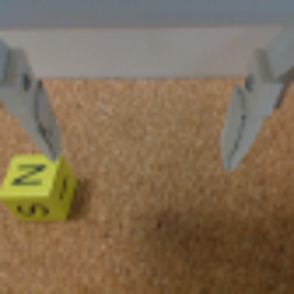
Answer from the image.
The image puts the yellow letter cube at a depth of 0.23 meters.
